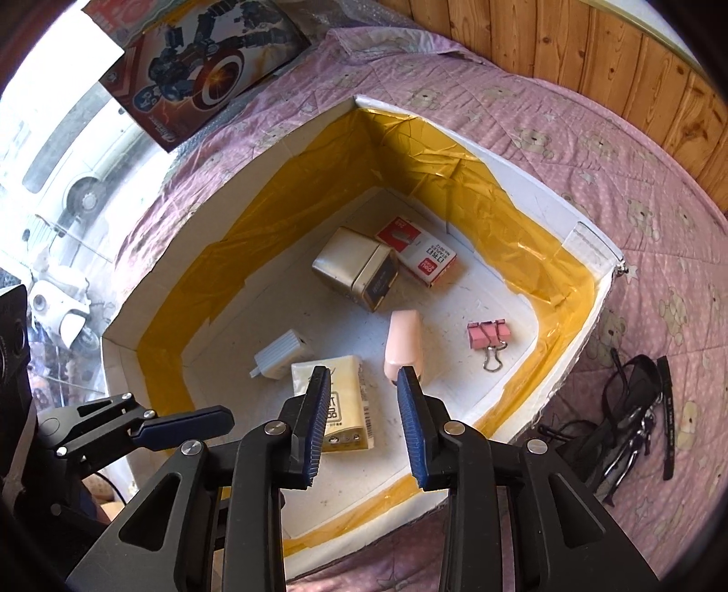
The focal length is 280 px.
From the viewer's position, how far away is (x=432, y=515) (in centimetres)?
17.2

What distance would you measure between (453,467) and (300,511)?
0.20 meters

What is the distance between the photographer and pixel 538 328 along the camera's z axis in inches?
7.84

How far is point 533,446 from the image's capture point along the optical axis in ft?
0.21

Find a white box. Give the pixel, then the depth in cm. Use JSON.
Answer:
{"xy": [587, 255], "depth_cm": 11.6}

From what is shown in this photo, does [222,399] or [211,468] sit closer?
[211,468]

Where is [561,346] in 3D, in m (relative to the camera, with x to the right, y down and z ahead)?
(0.107, 0.024, 0.121)

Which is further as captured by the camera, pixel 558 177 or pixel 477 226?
pixel 558 177

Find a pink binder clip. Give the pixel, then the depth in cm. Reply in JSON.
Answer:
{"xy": [489, 337], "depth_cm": 20.3}

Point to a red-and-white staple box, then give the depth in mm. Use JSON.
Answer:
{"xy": [423, 255], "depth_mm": 236}

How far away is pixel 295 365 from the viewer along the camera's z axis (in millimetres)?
219

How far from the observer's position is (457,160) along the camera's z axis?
0.527 feet

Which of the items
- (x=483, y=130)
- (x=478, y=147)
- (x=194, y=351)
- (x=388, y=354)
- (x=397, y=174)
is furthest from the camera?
(x=483, y=130)

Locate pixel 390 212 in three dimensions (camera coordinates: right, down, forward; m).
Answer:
(0.030, -0.091, 0.274)

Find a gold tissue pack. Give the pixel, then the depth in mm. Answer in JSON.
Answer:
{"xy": [339, 410], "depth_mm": 197}

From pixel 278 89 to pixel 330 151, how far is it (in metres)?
0.40

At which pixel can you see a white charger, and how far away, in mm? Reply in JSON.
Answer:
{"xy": [280, 355], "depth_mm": 219}

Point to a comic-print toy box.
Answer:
(205,59)

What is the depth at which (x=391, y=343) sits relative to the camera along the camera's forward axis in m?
0.19

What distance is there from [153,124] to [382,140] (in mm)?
599

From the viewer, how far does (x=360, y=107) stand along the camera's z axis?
0.19 meters

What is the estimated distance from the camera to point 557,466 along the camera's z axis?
0.179ft

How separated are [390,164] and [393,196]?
0.04 meters
